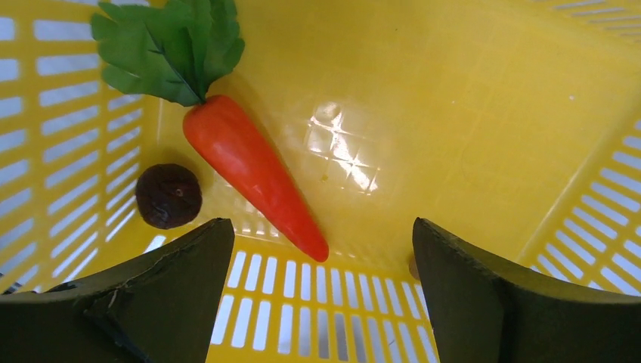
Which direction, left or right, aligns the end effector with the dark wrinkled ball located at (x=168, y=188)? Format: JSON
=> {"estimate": "left"}
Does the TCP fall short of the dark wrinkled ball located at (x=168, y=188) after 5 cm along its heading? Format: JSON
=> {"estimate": true}
